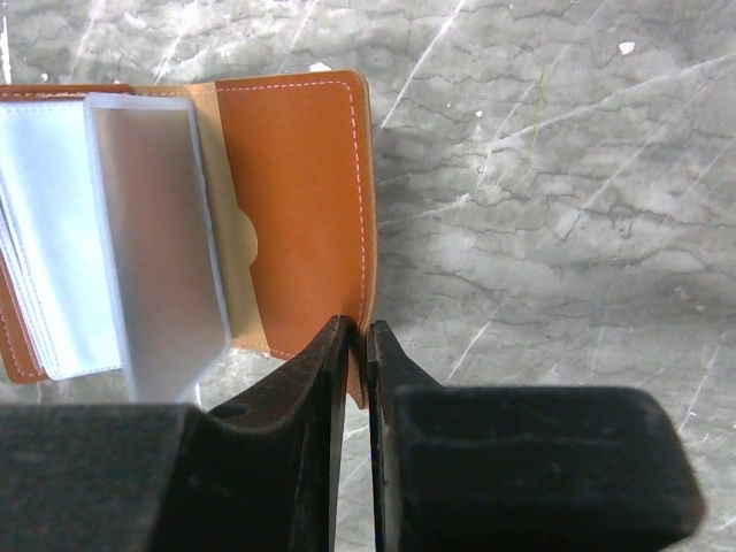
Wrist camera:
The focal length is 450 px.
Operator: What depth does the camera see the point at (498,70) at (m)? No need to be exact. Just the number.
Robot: 0.15
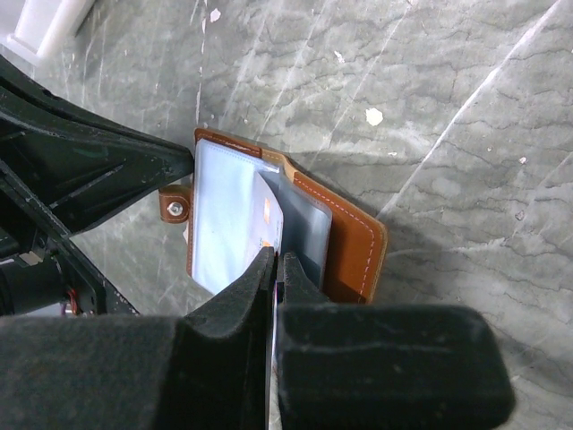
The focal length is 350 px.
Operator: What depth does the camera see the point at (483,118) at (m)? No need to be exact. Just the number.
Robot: 0.12
